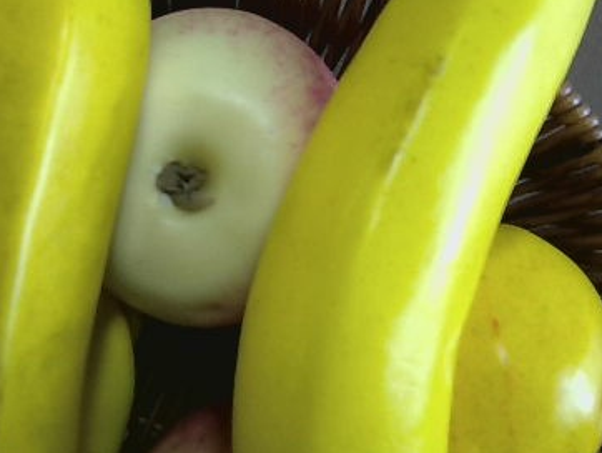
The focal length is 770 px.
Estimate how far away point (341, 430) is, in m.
0.138
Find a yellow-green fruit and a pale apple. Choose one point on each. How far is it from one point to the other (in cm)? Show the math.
Yellow-green fruit: pixel (536, 377), depth ≈ 16.4 cm
Pale apple: pixel (212, 187), depth ≈ 17.2 cm
Offset in the image plane ≈ 8.0 cm
Depth offset = 17.2 - 16.4 = 0.8 cm
Total distance = √(offset in the image plane² + depth offset²) = √(8.0² + 0.8²) = 8.0 cm
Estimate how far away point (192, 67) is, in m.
0.175
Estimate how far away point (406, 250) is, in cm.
14.0
